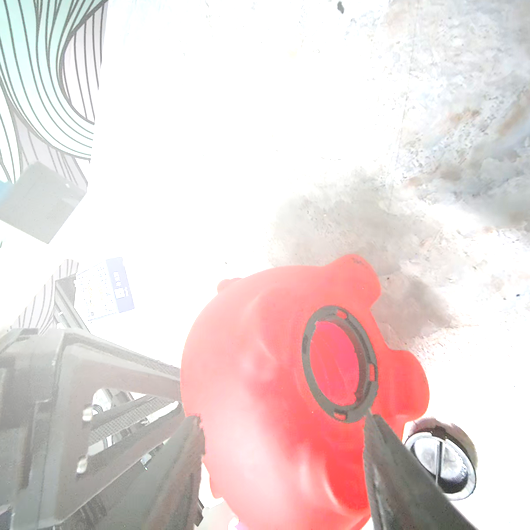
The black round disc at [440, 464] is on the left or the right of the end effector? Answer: right
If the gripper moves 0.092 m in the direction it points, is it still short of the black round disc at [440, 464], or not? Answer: no
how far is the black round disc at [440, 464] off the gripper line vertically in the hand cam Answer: down by 0.079 m
